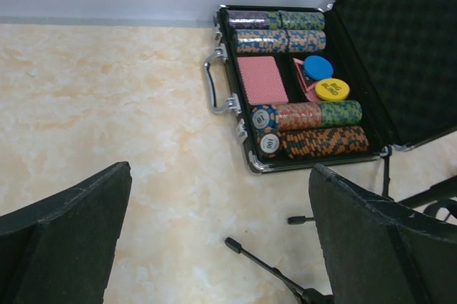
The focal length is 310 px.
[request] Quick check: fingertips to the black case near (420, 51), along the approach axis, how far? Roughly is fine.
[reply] around 29 centimetres
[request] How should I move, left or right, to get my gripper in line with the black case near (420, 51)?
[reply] right
